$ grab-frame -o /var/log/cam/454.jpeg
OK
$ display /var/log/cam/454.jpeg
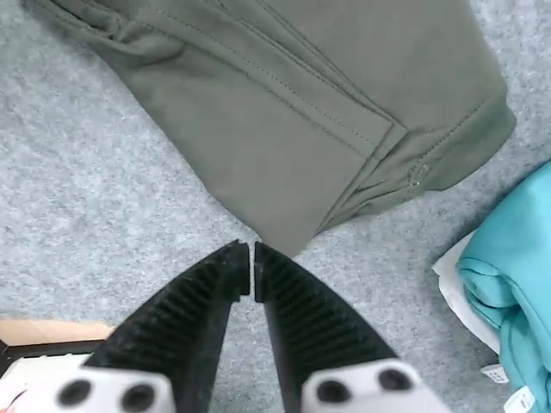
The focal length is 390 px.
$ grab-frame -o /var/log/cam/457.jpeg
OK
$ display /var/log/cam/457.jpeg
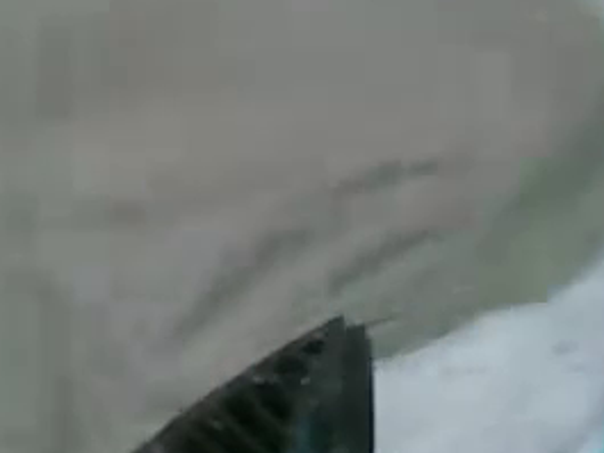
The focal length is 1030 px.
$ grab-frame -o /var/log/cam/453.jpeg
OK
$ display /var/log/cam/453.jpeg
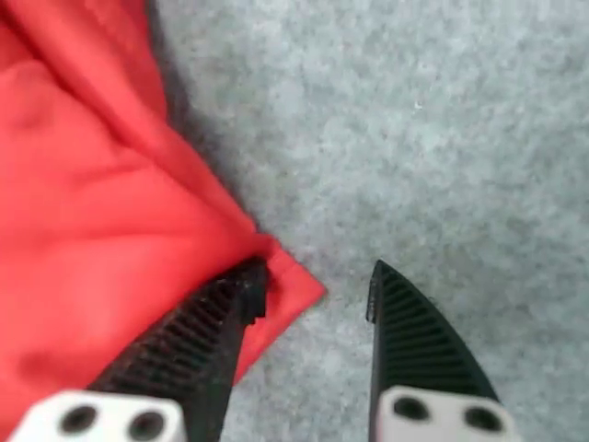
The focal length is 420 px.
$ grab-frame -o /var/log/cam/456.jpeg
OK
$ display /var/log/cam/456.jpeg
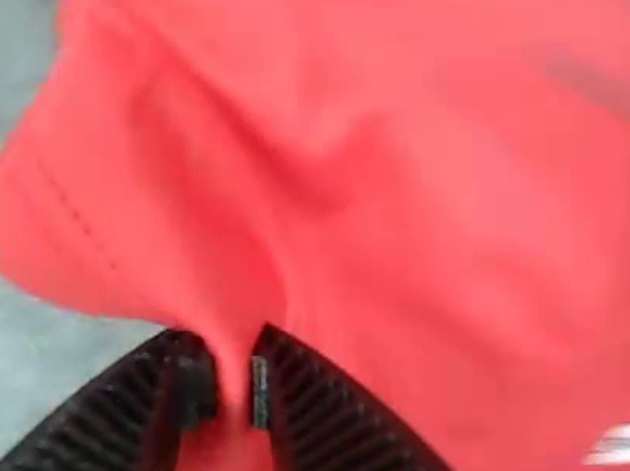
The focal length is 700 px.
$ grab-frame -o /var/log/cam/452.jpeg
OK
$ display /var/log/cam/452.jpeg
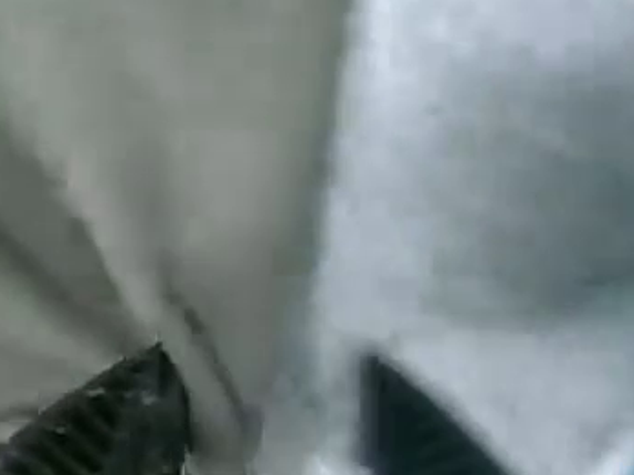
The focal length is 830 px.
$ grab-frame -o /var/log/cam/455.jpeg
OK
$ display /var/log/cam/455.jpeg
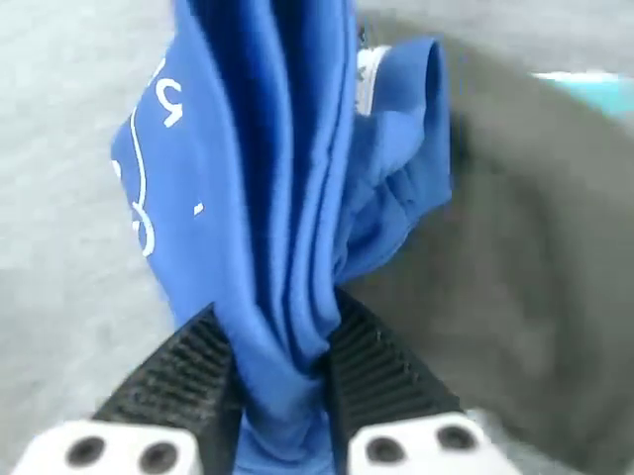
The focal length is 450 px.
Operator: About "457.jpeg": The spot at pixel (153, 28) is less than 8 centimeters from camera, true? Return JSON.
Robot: {"result": false}
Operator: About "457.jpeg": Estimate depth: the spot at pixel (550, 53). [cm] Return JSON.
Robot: {"result_cm": 19.3}
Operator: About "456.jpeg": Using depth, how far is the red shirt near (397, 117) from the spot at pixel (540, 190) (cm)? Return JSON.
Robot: {"result_cm": 3.6}
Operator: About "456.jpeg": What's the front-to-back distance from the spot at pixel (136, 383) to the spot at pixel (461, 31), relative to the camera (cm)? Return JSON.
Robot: {"result_cm": 3.7}
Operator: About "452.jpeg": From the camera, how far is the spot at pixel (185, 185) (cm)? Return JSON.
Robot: {"result_cm": 11.9}
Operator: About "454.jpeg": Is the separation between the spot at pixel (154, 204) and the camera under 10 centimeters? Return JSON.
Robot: {"result": false}
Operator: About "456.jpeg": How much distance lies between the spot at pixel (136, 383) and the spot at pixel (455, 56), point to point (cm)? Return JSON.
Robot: {"result_cm": 9.2}
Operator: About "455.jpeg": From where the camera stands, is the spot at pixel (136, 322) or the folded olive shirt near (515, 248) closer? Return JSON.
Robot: {"result": "folded olive shirt near (515, 248)"}
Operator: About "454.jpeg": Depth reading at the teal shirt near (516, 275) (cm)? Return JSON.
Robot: {"result_cm": 16.8}
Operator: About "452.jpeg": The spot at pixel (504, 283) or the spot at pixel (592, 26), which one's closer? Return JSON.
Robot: {"result": "spot at pixel (592, 26)"}
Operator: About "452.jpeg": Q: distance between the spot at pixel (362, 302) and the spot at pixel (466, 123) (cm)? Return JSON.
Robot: {"result_cm": 3.5}
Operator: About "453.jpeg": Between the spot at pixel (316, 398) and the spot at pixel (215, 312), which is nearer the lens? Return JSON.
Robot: {"result": "spot at pixel (215, 312)"}
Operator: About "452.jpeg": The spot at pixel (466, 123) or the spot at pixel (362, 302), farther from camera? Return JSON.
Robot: {"result": "spot at pixel (362, 302)"}
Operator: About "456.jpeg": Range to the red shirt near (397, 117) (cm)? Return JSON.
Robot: {"result_cm": 15.3}
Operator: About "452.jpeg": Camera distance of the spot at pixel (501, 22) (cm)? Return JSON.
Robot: {"result_cm": 10.6}
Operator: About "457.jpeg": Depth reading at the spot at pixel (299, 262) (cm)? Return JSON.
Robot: {"result_cm": 21.4}
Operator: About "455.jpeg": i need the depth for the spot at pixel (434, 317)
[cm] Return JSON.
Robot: {"result_cm": 19.2}
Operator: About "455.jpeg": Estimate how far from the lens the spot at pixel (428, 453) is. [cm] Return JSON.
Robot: {"result_cm": 7.3}
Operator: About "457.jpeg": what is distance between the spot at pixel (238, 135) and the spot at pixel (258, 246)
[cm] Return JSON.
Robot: {"result_cm": 2.4}
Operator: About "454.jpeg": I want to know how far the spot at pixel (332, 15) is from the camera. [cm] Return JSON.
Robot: {"result_cm": 17.6}
